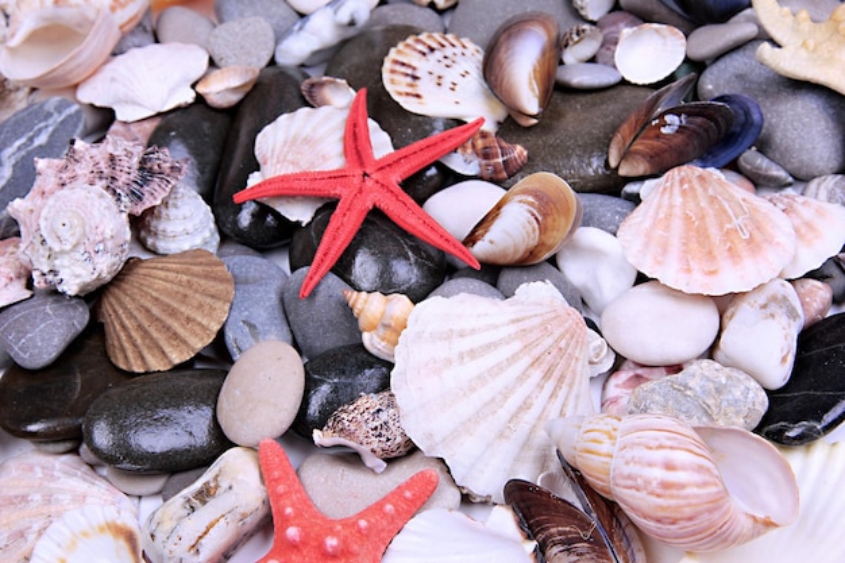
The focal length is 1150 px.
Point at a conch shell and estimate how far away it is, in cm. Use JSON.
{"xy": [682, 477], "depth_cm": 37.8}
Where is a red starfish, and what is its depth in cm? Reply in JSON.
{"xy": [369, 189], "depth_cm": 48.0}
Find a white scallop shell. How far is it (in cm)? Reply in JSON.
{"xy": [490, 382], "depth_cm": 43.4}
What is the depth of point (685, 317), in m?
0.447
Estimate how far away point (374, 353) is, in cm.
45.7
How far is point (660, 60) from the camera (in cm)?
52.3
